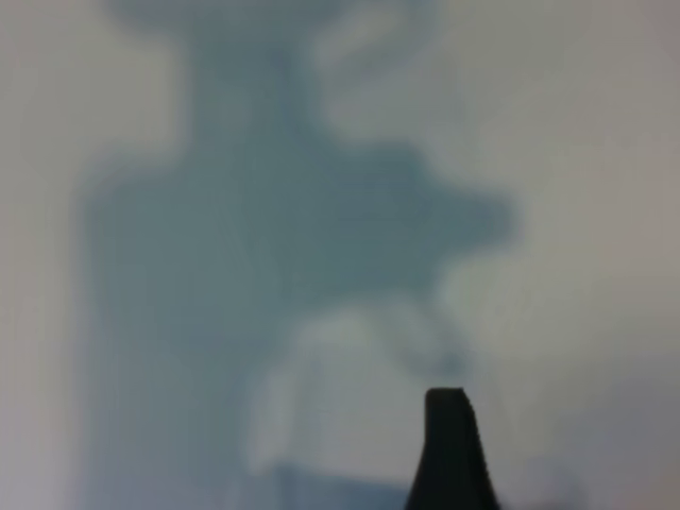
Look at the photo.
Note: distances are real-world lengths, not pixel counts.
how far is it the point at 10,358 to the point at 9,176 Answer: 7.9 cm
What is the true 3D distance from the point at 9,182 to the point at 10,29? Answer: 6.8 cm
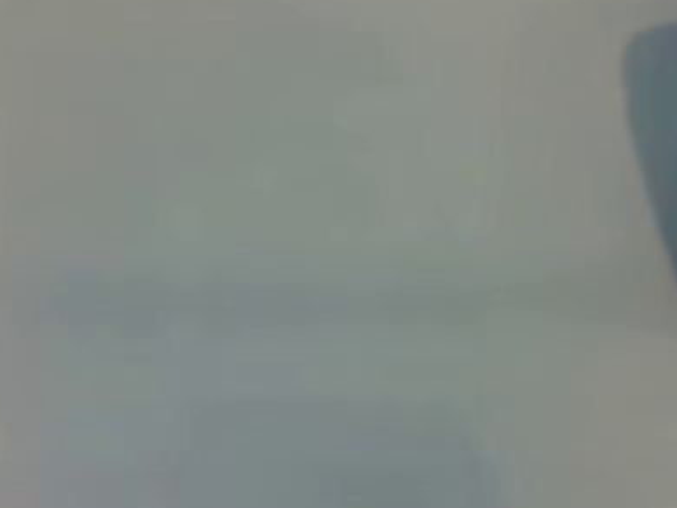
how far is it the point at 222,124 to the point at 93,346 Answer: 13.3 cm
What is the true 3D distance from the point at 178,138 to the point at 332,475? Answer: 18.7 cm
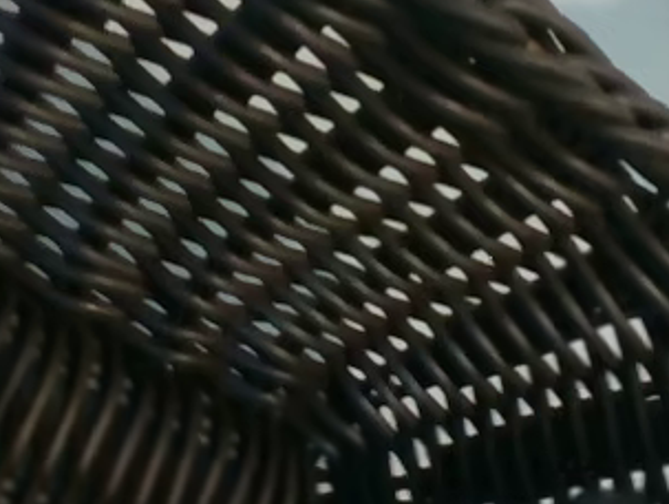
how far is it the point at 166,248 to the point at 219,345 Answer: 2.8 cm
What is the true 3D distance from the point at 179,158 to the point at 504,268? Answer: 6.8 cm
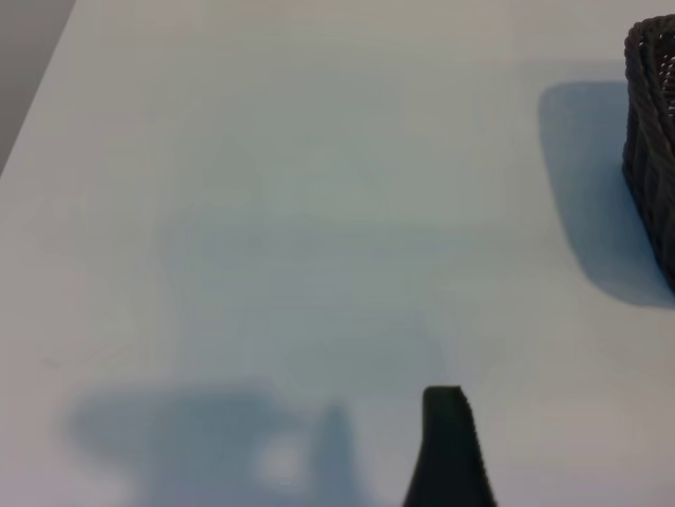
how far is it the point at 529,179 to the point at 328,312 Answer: 19.4 cm
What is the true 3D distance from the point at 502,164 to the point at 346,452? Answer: 25.2 cm
